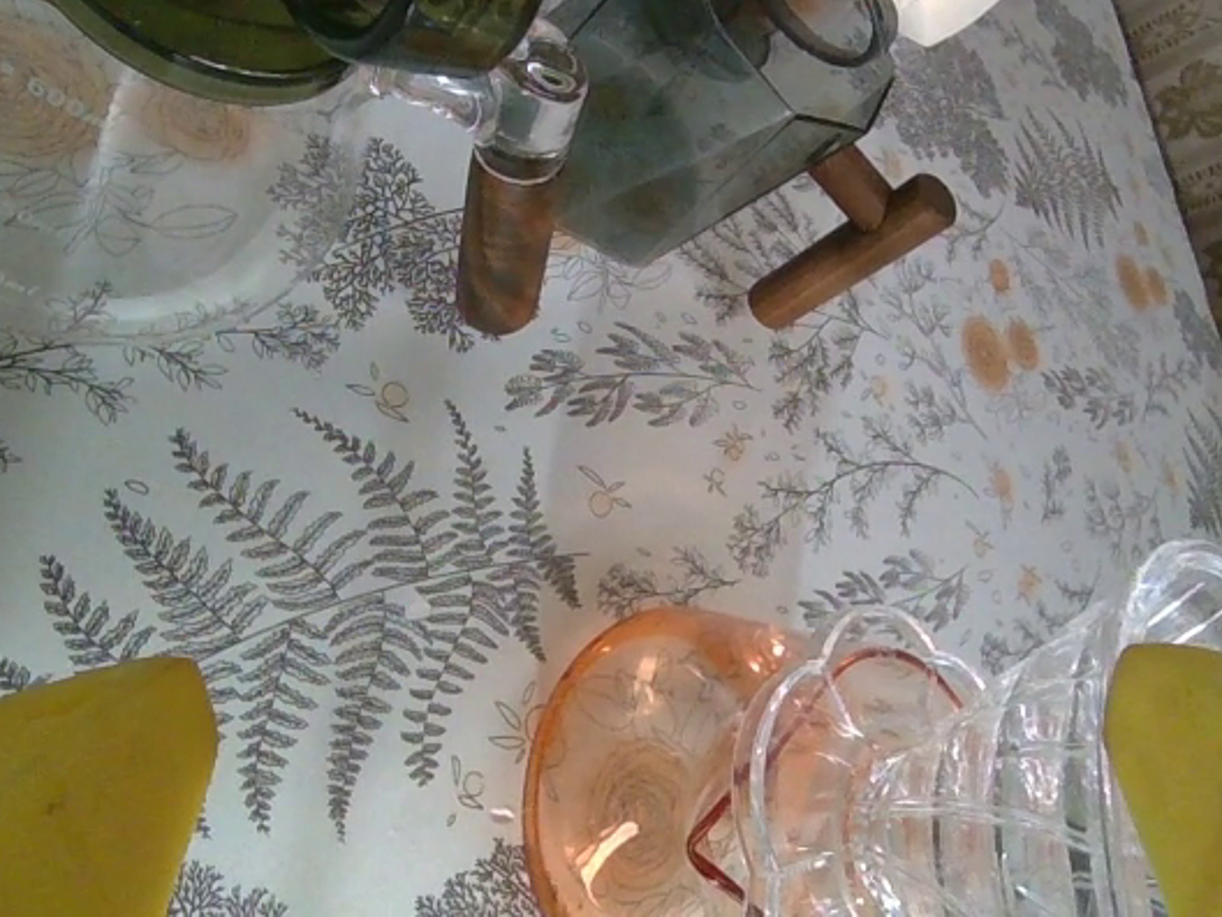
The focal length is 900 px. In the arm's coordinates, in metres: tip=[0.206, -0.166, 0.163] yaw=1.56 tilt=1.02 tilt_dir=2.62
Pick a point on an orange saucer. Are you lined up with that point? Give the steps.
Orange saucer: at (632, 779)
Spot straight below the gripper: (237, 715)
Gap right in the image ≈ 0.113 m
Gap up in the image ≈ -0.017 m
Image right, in the arm's axes = (cos(yaw), sin(yaw)) = (cos(1.56), sin(1.56)) = (0.011, 1.000)
Image up, in the arm's axes = (-sin(yaw), cos(yaw)) = (-1.000, 0.011)
Move = gap right * image right + gap up * image up = 0.113 * (0.011, 1.000) + (-0.017) * (-1.000, 0.011) = (0.018, 0.113) m
Goal = tip + move = (0.206, -0.166) + (0.018, 0.113) = (0.224, -0.053) m
Length of the move = sqrt(0.018^2 + 0.113^2) = 0.114 m
Lined up (within 0.02 m)? 0.114 >= 0.02, so no
